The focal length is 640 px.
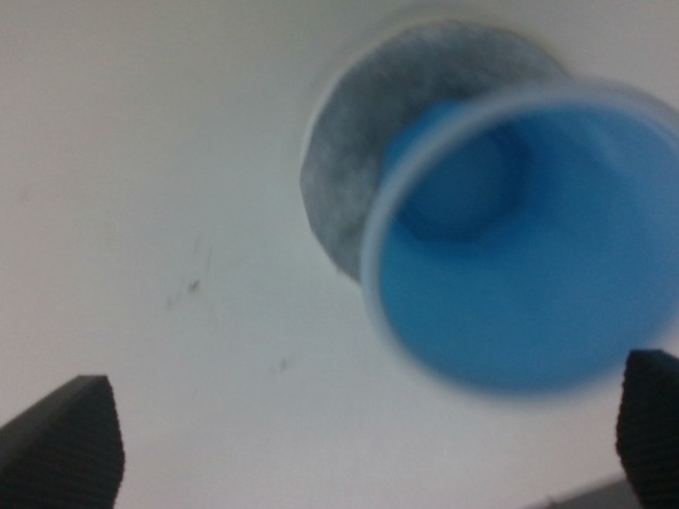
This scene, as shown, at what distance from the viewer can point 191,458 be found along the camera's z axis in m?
0.239

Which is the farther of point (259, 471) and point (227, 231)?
point (259, 471)

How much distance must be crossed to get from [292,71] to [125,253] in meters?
0.081

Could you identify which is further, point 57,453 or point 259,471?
point 259,471

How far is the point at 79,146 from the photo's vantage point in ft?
0.656

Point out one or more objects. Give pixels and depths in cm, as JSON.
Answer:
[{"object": "cup mat", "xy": [361, 156], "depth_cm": 20.3}]

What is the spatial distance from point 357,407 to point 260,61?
0.125m

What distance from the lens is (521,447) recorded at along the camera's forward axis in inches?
9.57

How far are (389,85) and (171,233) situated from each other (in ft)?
0.277

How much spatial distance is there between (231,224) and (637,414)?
0.479 ft

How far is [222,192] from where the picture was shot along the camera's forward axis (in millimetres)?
206

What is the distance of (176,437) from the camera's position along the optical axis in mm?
235

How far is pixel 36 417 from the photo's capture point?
0.095 meters

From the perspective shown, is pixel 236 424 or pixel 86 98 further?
pixel 236 424

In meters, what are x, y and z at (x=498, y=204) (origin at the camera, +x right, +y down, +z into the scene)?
(0.052, -0.017, 0.210)

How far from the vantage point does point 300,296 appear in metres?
0.219

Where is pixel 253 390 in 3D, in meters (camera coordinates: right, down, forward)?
(-0.031, 0.049, 0.231)

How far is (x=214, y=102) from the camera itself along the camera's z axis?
0.644ft
